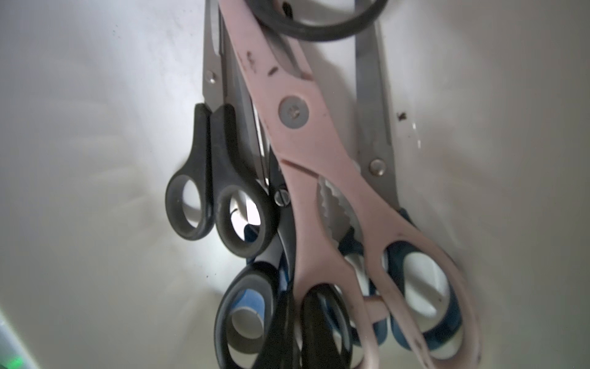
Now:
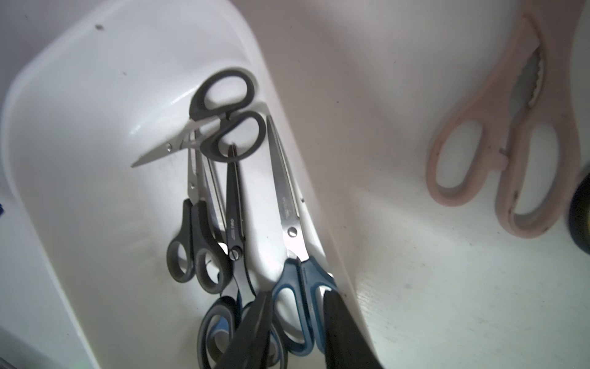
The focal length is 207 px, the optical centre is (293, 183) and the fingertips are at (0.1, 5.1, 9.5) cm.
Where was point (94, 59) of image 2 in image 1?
out of view
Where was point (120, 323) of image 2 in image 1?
[87, 297]
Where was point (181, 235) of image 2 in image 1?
[191, 165]
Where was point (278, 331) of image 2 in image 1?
[345, 319]
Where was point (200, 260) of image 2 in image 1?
[223, 205]
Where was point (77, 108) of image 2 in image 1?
out of view
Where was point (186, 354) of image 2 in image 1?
[194, 339]
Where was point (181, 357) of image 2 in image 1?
[188, 343]
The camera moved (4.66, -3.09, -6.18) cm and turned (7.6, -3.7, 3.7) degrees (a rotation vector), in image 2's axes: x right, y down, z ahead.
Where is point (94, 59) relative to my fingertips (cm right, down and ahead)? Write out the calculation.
Same point in image 1: out of view, so can't triangulate
Depth by eye ≈ 11.4 cm
Right of the camera ≈ -11.0 cm
Down from the camera ≈ -6.4 cm
From the fingertips = (right, down, depth) - fingertips = (-11.0, -6.4, 11.4) - (0.1, 5.1, 9.5) = (-11.1, -11.5, 1.9) cm
Would the fingertips close on that exact spot? no
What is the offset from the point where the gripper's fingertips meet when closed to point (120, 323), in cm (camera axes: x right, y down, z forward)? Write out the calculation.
Same point in image 1: (87, 297)
Lens distortion: small, but non-square pixels can throw off triangulation
Depth by eye ≈ 14.4 cm
Right of the camera ≈ -12.1 cm
Down from the camera ≈ 9.1 cm
From the fingertips = (right, down, depth) - fingertips = (-12.1, 9.1, 14.4) - (0.1, 5.1, 9.5) = (-12.2, 4.0, 4.9) cm
Would the fingertips close on that exact spot? no
